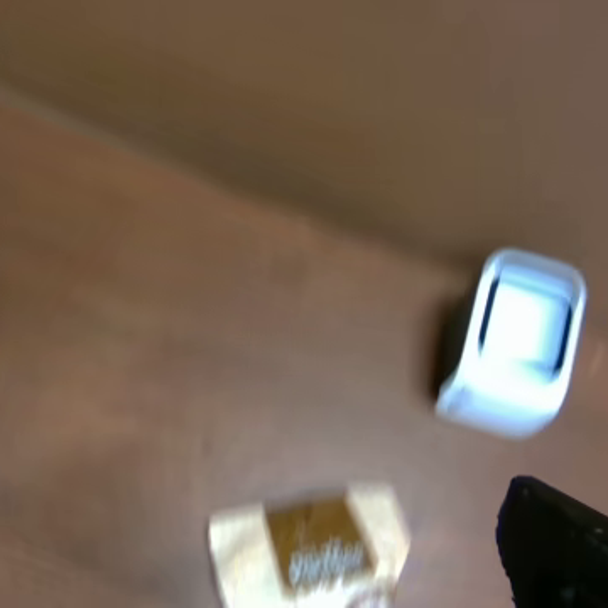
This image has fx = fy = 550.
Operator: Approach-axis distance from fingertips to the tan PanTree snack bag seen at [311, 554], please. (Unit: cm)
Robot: 21.4 cm.
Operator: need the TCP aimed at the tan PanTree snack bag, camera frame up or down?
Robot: Down.
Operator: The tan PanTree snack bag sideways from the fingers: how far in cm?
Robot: Right by 5.6 cm.
